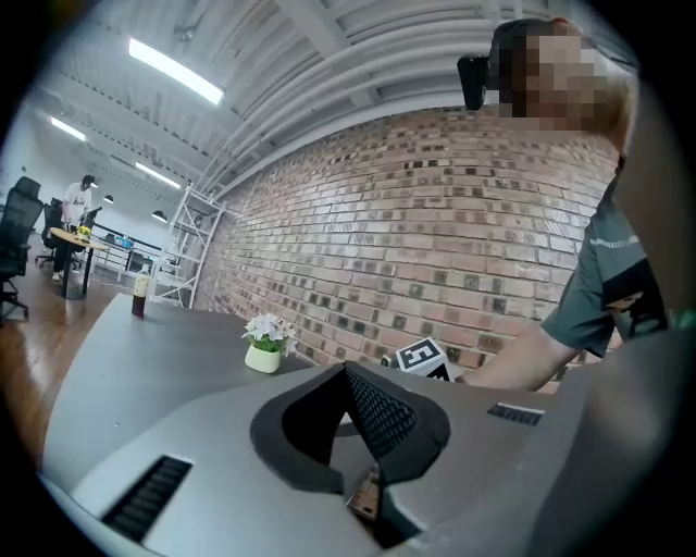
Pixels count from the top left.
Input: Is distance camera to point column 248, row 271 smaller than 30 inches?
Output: no
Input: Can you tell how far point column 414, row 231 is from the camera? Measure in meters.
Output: 0.607 meters
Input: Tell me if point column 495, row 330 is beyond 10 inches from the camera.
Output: yes
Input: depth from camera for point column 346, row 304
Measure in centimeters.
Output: 67.6 centimeters
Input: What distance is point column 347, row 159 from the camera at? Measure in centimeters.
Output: 93.9 centimeters
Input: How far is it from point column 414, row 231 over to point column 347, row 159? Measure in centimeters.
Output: 72.6 centimeters
